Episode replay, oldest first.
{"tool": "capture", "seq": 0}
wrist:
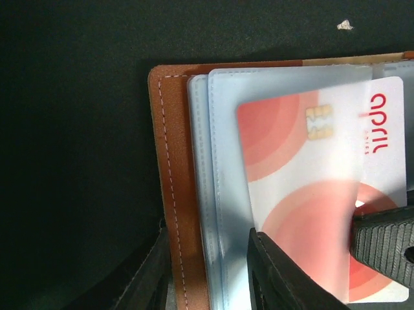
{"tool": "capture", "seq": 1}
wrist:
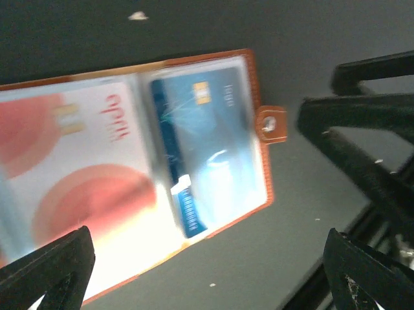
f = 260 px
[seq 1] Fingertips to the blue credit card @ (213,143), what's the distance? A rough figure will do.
2 in.
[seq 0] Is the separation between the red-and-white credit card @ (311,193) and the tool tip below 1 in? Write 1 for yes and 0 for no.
0
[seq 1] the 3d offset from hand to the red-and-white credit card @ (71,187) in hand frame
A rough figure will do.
Left 2 in, then up 1 in, then forward 1 in.
